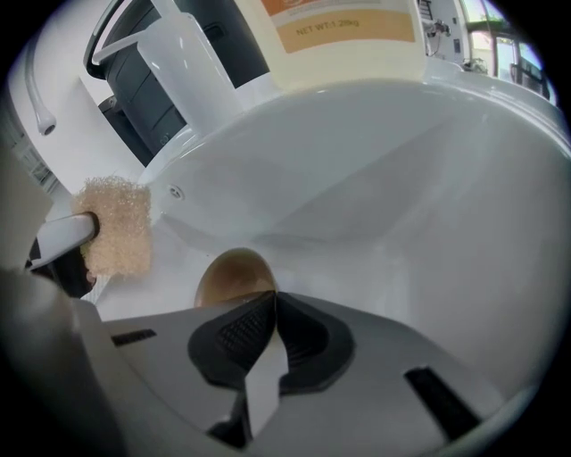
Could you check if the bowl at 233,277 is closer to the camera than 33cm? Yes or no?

Yes

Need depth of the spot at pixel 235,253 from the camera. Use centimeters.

14.5cm

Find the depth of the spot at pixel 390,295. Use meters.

0.098m

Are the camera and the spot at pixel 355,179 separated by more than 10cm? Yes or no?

No

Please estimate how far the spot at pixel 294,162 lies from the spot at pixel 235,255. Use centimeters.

11.3cm

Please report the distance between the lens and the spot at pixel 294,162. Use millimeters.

81mm

